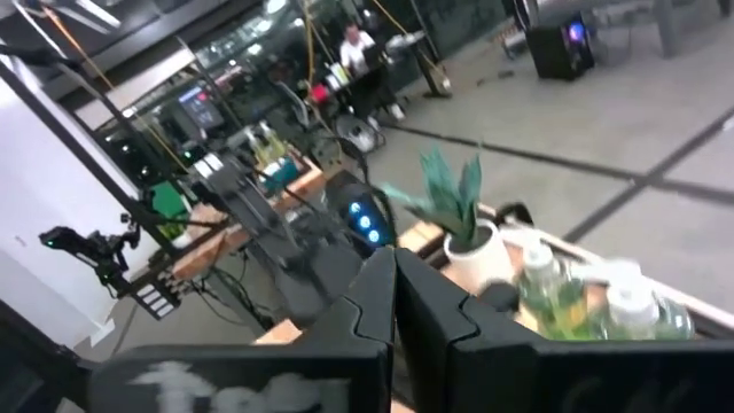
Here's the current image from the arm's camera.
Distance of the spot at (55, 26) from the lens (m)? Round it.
3.8 m

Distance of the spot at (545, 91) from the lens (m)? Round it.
3.2 m

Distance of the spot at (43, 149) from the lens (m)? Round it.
3.5 m

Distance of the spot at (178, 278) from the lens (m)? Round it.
1.6 m

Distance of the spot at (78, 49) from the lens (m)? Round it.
3.9 m

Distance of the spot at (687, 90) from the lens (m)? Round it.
2.2 m

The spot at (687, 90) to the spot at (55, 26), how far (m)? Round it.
5.5 m

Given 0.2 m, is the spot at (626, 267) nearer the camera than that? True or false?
false

